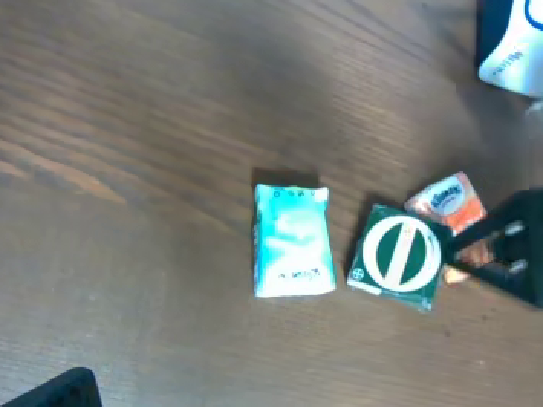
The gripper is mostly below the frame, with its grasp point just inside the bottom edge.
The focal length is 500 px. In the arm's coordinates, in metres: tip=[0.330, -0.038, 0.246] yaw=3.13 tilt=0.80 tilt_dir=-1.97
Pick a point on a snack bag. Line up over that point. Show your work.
Snack bag: at (447, 204)
Going straight down, the gripper lands at: (192, 368)
Gap right in the picture ~ 0.181 m
Gap up in the picture ~ 0.125 m
Picture right, in the arm's axes = (cos(yaw), sin(yaw)) = (cos(3.13), sin(3.13)) = (-1.000, 0.012)
Picture up, in the arm's axes = (-sin(yaw), cos(yaw)) = (-0.012, -1.000)
Move = gap right * picture right + gap up * picture up = 0.181 * (-1.000, 0.012) + 0.125 * (-0.012, -1.000) = (-0.182, -0.123) m
New position = tip + move = (0.330, -0.038) + (-0.182, -0.123) = (0.148, -0.161) m
Length of the move = sqrt((-0.182)**2 + (-0.123)**2) = 0.220 m
Lined up already (within 0.02 m)? 0.220 >= 0.02, so no
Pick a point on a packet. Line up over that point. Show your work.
Packet: at (294, 257)
Going straight down, the gripper lands at: (192, 368)
Gap right in the picture ~ 0.057 m
Gap up in the picture ~ 0.072 m
Picture right, in the arm's axes = (cos(yaw), sin(yaw)) = (cos(3.13), sin(3.13)) = (-1.000, 0.012)
Picture up, in the arm's axes = (-sin(yaw), cos(yaw)) = (-0.012, -1.000)
Move = gap right * picture right + gap up * picture up = 0.057 * (-1.000, 0.012) + 0.072 * (-0.012, -1.000) = (-0.058, -0.071) m
New position = tip + move = (0.330, -0.038) + (-0.058, -0.071) = (0.272, -0.109) m
Length of the move = sqrt((-0.058)**2 + (-0.071)**2) = 0.092 m
Lined up already (within 0.02 m)? 0.092 >= 0.02, so no
